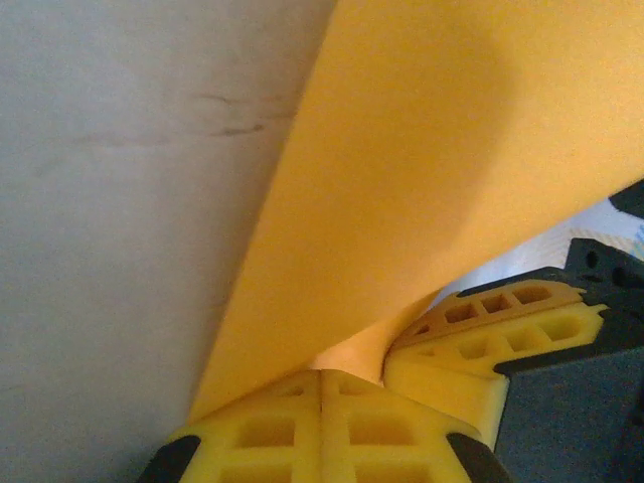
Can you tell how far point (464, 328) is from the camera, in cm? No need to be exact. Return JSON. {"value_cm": 13}
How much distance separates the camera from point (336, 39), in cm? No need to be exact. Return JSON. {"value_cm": 7}
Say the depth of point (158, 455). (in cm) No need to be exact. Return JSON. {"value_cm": 6}
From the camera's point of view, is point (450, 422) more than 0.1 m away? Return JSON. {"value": false}
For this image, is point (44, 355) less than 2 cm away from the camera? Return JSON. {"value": false}
